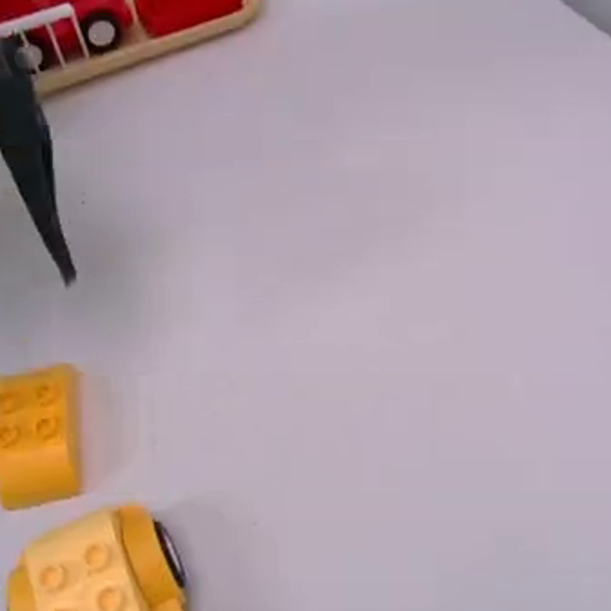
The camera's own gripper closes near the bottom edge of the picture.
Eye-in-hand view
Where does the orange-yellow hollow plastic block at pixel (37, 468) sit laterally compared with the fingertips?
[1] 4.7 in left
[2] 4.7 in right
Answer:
[1] 4.7 in left
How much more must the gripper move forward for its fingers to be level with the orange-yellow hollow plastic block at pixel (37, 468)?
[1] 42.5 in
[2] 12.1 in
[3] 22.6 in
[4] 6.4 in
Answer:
[4] 6.4 in
